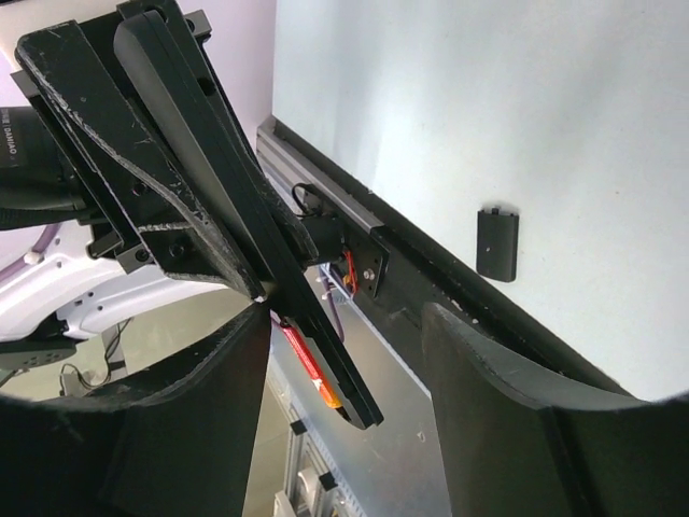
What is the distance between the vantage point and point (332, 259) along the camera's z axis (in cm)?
54.8

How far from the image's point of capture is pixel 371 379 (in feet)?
1.89

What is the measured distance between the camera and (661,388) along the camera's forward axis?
26.4cm

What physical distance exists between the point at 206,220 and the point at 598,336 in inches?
11.03

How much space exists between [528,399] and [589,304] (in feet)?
0.88

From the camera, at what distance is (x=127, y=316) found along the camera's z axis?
0.46 meters

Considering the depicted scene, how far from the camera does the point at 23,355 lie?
42.3 cm

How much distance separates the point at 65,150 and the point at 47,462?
16.8 cm

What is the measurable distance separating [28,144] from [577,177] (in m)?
0.33

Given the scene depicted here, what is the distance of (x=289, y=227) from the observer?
0.433ft

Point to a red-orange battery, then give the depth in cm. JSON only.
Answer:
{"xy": [309, 367], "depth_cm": 15.7}

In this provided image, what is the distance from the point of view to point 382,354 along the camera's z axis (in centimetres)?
53.9

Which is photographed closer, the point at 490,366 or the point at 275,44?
the point at 490,366

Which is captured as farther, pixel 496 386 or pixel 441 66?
pixel 441 66

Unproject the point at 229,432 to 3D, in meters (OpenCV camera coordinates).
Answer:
(-0.028, 0.040, 0.099)

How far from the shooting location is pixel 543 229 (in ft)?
1.03

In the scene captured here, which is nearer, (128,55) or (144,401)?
(144,401)

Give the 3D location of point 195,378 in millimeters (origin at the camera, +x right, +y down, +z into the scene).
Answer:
(-30, 23, 81)
